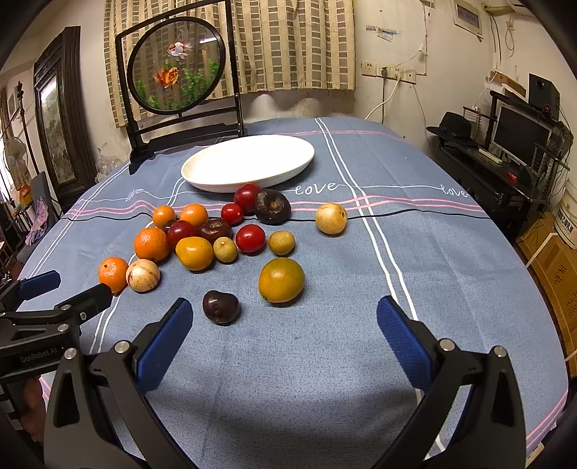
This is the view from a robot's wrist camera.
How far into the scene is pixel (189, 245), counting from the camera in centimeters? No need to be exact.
Its depth is about 22 centimeters.
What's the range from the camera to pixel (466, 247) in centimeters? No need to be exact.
The camera is 21 centimeters from pixel (466, 247).
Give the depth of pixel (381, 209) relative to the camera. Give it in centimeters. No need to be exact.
Around 28 centimeters.
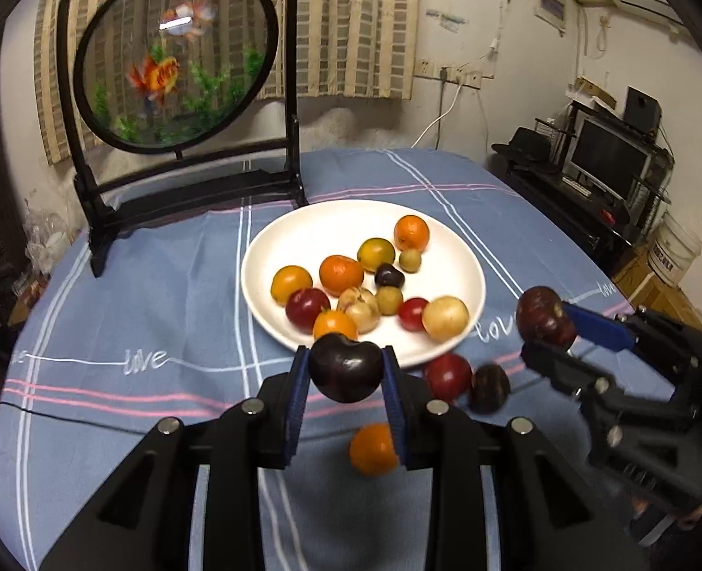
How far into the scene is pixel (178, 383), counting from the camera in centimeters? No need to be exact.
Its depth is about 20 centimeters.
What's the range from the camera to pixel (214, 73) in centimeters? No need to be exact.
The camera is 27 centimeters from pixel (214, 73).
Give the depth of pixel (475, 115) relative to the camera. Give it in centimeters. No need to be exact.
Around 103 centimeters.
